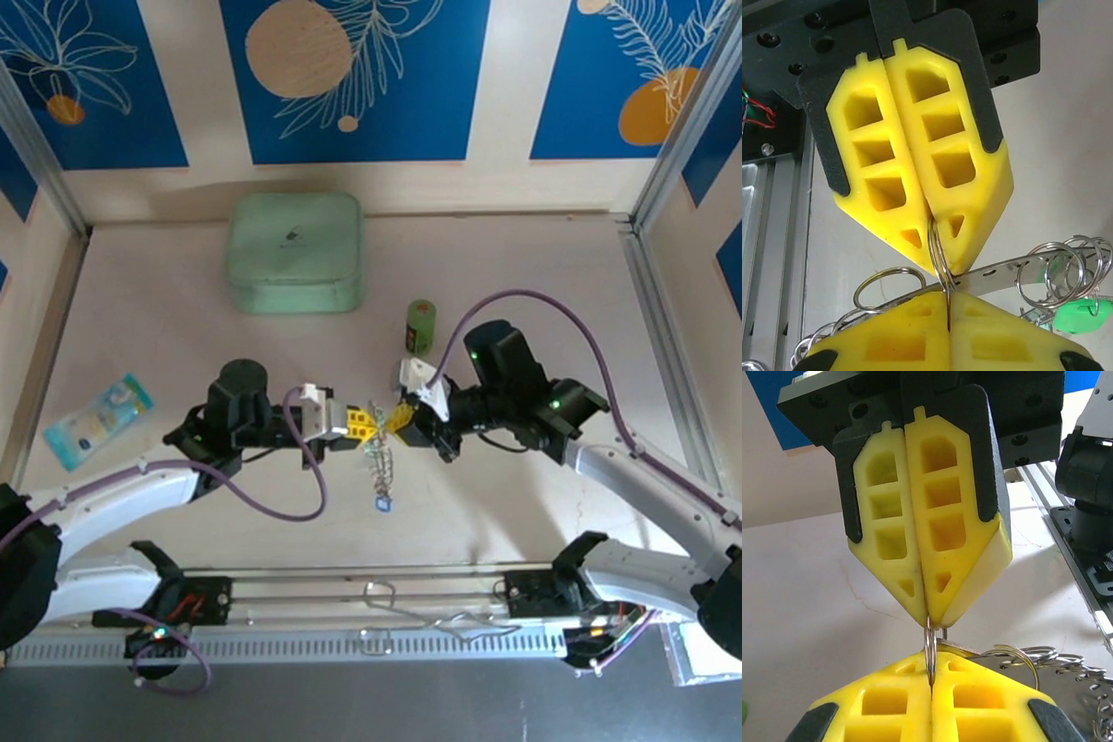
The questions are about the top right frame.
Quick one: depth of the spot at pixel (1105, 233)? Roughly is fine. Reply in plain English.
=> The spot at pixel (1105, 233) sits 30 cm from the camera.
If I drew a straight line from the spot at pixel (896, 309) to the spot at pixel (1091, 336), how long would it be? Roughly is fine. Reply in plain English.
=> The Euclidean distance from the spot at pixel (896, 309) to the spot at pixel (1091, 336) measures 24 cm.
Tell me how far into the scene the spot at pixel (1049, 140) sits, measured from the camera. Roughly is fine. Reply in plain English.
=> The spot at pixel (1049, 140) sits 36 cm from the camera.
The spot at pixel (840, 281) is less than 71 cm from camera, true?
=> Yes
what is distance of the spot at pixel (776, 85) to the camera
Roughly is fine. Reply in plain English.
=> From where the picture was taken, the spot at pixel (776, 85) is about 13 cm away.
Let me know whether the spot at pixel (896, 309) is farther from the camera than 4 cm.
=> Yes
